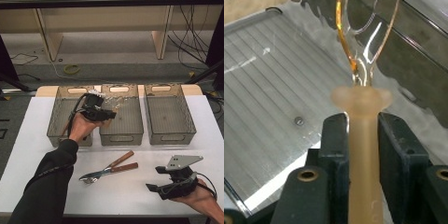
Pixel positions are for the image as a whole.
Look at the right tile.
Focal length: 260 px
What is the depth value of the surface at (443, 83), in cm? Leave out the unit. 18.1
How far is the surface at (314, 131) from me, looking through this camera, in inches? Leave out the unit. 8.4
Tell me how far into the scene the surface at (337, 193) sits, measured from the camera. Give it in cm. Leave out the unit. 7.4
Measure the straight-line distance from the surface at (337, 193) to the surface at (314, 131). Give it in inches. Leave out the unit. 5.6
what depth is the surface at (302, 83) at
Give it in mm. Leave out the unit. 238
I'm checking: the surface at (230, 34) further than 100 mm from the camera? Yes.
